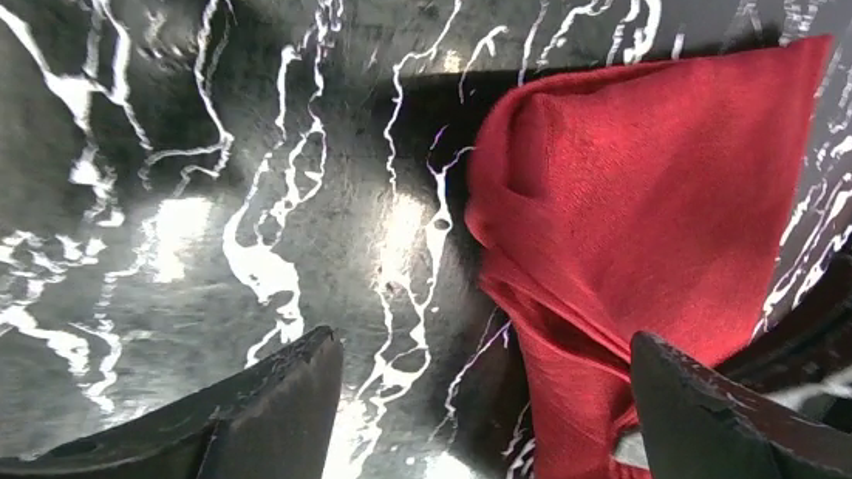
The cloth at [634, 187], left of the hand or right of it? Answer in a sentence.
Aligning the TCP with the cloth at [634, 187] requires a shift to the right.
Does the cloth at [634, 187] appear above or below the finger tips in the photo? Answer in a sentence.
In the photo, the cloth at [634, 187] is above the finger tips.
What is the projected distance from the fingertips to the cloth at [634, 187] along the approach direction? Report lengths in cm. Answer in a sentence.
The cloth at [634, 187] lies ahead of the gripper tips, along the gripper axis, by 11.0 centimetres.
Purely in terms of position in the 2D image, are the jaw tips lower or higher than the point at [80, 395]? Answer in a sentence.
In the 2D image, the jaw tips appear higher than the point at [80, 395].
